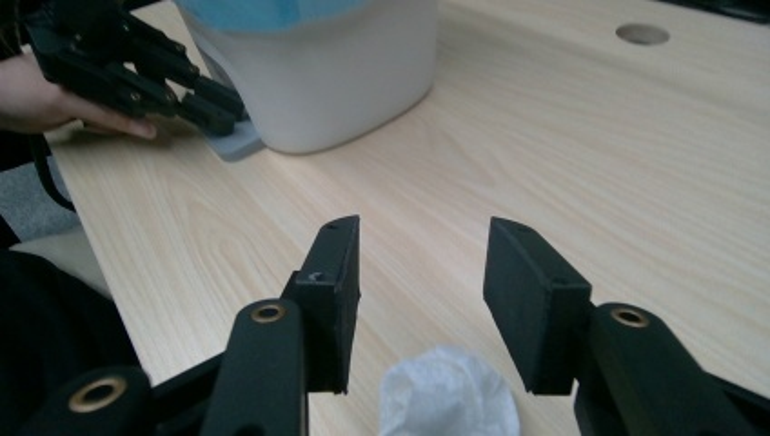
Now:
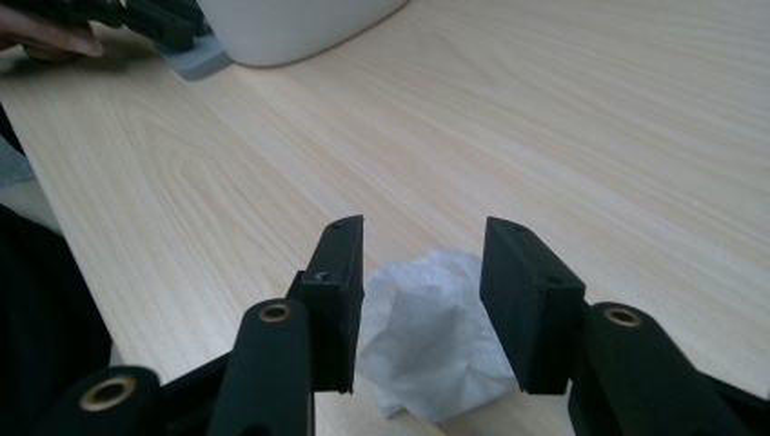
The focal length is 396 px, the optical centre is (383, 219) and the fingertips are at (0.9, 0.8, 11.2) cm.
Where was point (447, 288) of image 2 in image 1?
[451, 386]
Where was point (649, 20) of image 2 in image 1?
[625, 135]
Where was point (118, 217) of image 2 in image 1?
[164, 288]
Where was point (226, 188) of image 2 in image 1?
[259, 268]
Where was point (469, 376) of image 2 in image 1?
out of view
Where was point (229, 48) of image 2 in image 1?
[264, 134]
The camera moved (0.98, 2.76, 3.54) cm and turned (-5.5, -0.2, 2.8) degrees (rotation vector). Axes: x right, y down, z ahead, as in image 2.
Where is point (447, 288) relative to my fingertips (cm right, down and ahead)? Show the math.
Same point in image 1: (451, 386)
Lens distortion: small
Without the rotation = (451, 386) rotated by (5.5, 0.2, -2.8) degrees = (457, 340)
Parallax in y = 340 − 288 = 52 px
Pixels from centre = 340 − 219 = 121 px
Depth = (focal length × move down − pixels from centre × move ahead) / parallax = (396 × 2.76 − 121 × 3.54) / 52 = (1092.96 − 428.34) / 52 = 664.62 / 52 = 12.8 cm
Right of the camera = (x − centre x) × depth / focal length = (447 − 383) × 12.8 / 396 = 2.1 cm
Down from the camera = (y − centre y) × depth / focal length = (288 − 219) × 12.8 / 396 = 2.2 cm
From the fingertips = (right, down, depth) − fingertips = (2.1, 2.2, 12.8) − (0.9, 0.8, 11.2) = (1.2, 1.4, 1.6) cm
Between the fingers? maybe
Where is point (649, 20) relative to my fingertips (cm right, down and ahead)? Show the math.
Same point in image 1: (625, 135)
Lens distortion: small
Without the rotation = (625, 135) rotated by (5.5, 0.2, -2.8) degrees = (628, 82)
Parallax in y = 82 − 20 = 62 px
Pixels from centre = 82 − 219 = -137 px
Depth = (focal length × move down − pixels from centre × move ahead) / parallax = (396 × 2.76 − (-137) × 3.54) / 62 = (1092.96 − (-484.98)) / 62 = 1577.94 / 62 = 25.5 cm
Right of the camera ≈ 17.3 cm
Down from the camera ≈ -13.0 cm
From the fingertips = (right, down, depth) − fingertips = (17.3, -13.0, 25.5) − (0.9, 0.8, 11.2) = (16.4, -13.8, 14.3) cm
Between the fingers? no
